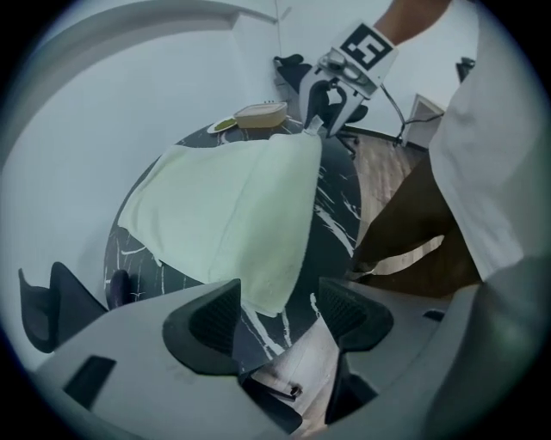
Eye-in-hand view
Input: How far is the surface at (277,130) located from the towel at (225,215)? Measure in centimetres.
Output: Roughly 28.2 cm in a straight line.
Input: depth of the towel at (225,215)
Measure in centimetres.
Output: 18.8 cm.
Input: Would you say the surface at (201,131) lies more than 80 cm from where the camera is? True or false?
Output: false
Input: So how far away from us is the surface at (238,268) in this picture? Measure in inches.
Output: 5.7 in or so.
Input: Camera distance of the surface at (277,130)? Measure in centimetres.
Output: Around 31.5 cm.
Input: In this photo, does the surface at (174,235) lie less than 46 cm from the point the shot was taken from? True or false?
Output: true
